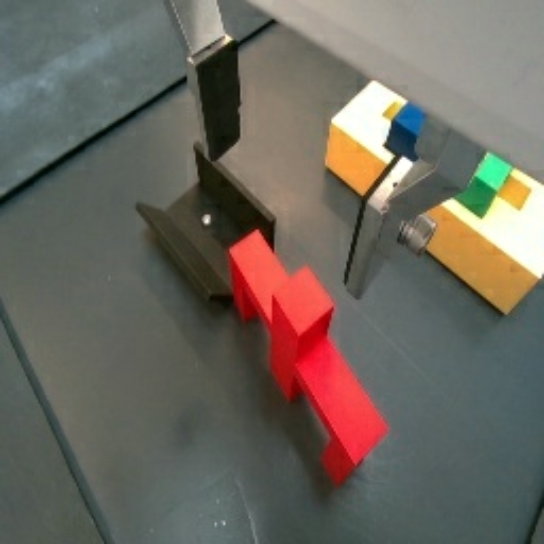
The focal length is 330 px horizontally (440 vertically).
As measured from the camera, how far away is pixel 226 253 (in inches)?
13.84

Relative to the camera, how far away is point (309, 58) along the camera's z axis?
0.521 meters

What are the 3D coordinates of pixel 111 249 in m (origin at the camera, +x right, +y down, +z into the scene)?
(-0.168, -0.018, 0.360)

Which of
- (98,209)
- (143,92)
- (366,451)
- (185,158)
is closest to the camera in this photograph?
(366,451)

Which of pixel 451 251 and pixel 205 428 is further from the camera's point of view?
pixel 451 251

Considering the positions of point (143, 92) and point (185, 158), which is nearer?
point (185, 158)

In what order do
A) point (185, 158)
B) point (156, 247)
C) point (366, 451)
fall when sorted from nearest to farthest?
point (366, 451), point (156, 247), point (185, 158)

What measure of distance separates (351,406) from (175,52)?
1.462 ft

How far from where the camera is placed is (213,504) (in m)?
0.256

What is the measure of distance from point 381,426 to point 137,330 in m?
0.227

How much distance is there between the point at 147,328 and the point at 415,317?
10.33 inches

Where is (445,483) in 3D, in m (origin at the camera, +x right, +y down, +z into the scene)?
(0.144, 0.127, 0.263)

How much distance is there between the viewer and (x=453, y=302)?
0.333 m

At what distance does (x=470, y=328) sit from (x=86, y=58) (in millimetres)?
510

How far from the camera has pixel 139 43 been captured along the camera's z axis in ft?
1.500

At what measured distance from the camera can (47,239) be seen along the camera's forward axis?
366mm

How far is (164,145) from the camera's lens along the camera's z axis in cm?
43.3

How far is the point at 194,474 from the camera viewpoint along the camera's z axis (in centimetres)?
26.5

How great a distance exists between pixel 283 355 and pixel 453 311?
0.191 m

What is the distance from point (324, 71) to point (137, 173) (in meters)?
0.301

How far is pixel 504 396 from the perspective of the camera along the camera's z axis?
0.293m

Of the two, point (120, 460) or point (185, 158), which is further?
point (185, 158)

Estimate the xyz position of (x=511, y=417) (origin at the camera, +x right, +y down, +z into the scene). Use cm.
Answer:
(21.3, 9.5, 28.5)
